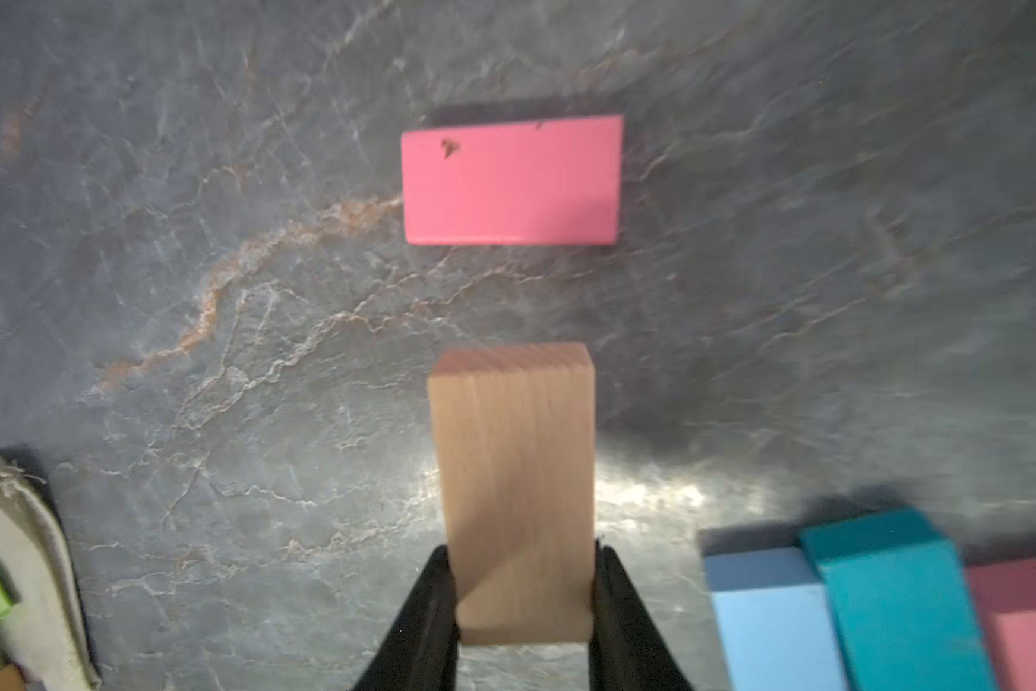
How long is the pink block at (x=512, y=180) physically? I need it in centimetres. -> 6.0 centimeters
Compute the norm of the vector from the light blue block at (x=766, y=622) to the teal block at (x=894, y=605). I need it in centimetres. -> 3.1 centimeters
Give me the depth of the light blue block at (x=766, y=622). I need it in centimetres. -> 11.4 centimeters
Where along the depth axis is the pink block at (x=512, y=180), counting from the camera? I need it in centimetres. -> 10.7 centimeters
